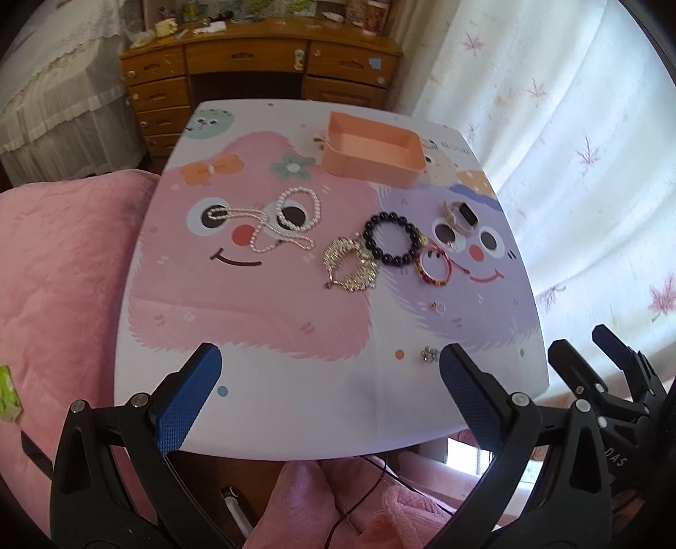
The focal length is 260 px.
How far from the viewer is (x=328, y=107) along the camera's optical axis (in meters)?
0.518

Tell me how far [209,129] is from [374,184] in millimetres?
348

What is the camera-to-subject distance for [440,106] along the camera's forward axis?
0.596 metres

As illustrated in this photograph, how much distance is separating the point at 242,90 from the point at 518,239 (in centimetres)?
111.0

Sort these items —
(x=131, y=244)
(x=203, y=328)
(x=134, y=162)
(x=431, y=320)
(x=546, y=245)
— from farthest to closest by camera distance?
1. (x=134, y=162)
2. (x=131, y=244)
3. (x=546, y=245)
4. (x=431, y=320)
5. (x=203, y=328)

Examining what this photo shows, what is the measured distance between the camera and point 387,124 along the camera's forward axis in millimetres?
444

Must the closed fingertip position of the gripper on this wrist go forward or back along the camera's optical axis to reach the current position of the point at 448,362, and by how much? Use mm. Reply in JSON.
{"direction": "back", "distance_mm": 29}

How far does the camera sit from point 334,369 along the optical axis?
0.283 metres

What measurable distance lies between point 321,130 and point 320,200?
191 millimetres

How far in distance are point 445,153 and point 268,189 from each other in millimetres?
407

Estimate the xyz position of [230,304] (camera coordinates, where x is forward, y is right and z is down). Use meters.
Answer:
(0.295, -0.124, 0.048)

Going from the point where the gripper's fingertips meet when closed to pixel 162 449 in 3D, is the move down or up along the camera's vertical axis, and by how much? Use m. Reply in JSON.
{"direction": "down", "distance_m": 0.023}

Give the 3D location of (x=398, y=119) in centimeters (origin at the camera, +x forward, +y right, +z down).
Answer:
(54.7, 16.2, -35.5)

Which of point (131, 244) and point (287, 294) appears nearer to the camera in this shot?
point (287, 294)

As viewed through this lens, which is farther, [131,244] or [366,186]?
[131,244]

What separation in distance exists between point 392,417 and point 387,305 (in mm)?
145

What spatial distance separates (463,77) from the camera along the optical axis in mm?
498

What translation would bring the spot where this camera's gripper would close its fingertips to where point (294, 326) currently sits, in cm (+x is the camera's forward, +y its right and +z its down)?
(16.8, -4.4, 3.8)

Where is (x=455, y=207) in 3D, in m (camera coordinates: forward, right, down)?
(0.437, 0.230, -0.108)

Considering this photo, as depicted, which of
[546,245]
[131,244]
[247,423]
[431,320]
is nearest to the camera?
[247,423]

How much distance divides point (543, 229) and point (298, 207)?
1.452 feet

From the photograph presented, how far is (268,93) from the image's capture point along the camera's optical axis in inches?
35.34

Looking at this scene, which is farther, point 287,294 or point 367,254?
point 367,254

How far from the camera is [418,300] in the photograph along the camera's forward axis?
340 millimetres

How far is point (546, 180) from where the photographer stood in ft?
1.098

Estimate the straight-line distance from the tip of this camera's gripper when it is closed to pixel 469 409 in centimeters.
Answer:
7.7

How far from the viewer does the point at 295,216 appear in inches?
14.42
